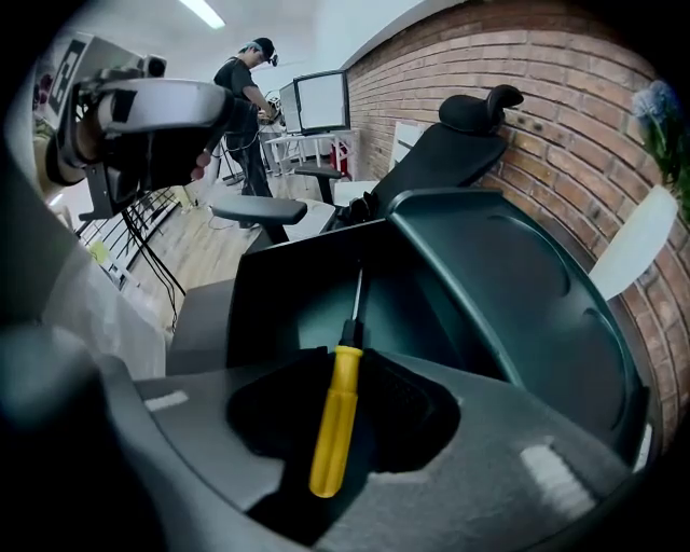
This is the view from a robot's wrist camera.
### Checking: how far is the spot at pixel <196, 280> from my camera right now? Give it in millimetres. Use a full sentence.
The depth of the spot at pixel <196, 280> is 1123 millimeters.

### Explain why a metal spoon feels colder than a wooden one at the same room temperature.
Metal conducts heat away from your hand faster than wood does.

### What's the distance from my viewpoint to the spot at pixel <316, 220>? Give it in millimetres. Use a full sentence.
The image puts the spot at pixel <316, 220> at a depth of 639 millimeters.

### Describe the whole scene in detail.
A gripper holds a screwdriver with a yellow handle over an open dark-green box with its lid tilted to the right. Behind it are a black office chair with a headrest and a brick wall, with blue flowers at the right edge. In the background, a person in dark clothes and a cap stands by a table with monitors, and part of a robotic device is visible at the upper left.

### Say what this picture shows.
A gripper holds a yellow-handled screwdriver over an open dark-green box in a room with an office chair and a person standing in the background.

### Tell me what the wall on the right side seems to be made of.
Reddish-brown bricks

